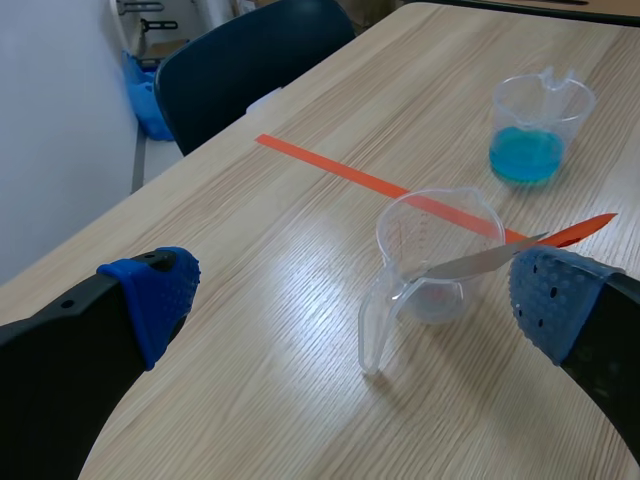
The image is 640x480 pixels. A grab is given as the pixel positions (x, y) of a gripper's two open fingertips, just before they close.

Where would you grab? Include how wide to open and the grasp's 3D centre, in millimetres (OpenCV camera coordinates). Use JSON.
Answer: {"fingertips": [[441, 261], [458, 303]], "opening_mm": 37, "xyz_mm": [91, 25, 281]}

